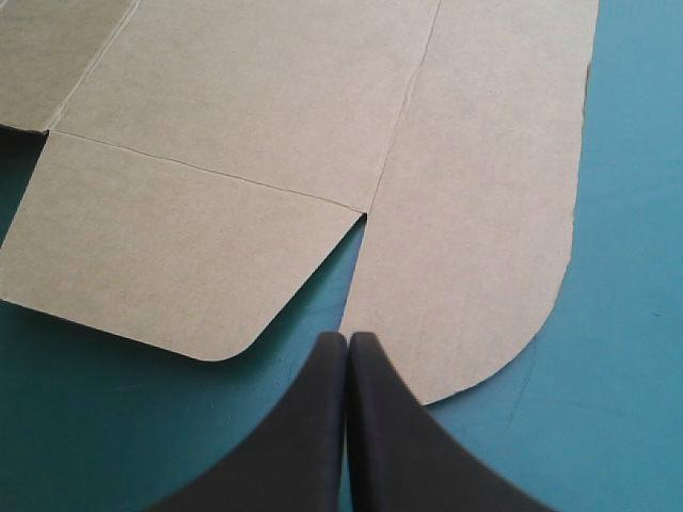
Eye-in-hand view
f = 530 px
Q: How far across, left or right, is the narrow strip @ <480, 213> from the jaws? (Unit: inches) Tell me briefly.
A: Taken left-right from the claw, the narrow strip @ <480, 213> is located 2.5 inches right.
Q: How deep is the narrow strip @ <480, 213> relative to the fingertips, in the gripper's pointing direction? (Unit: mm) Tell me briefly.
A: The gripper's remaining advance to be level with the narrow strip @ <480, 213> is 130 millimetres.
